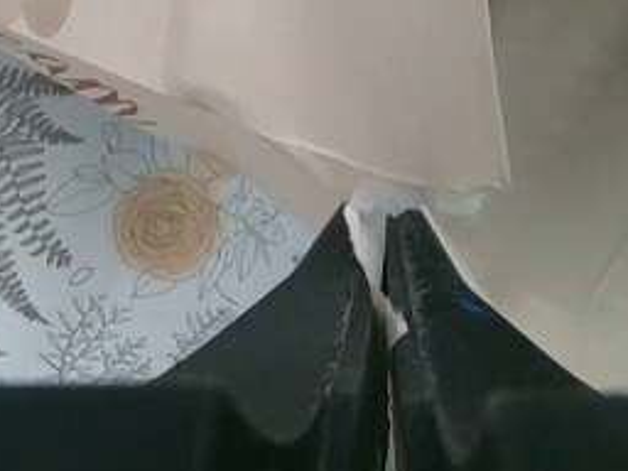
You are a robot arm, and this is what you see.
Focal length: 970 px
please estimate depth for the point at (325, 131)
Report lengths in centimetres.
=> 12.6 cm
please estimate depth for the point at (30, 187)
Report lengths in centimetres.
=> 36.0 cm
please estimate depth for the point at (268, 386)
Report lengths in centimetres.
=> 8.1 cm
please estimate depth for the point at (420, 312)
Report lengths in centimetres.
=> 9.8 cm
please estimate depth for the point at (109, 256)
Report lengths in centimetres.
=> 37.1 cm
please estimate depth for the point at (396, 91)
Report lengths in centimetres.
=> 11.8 cm
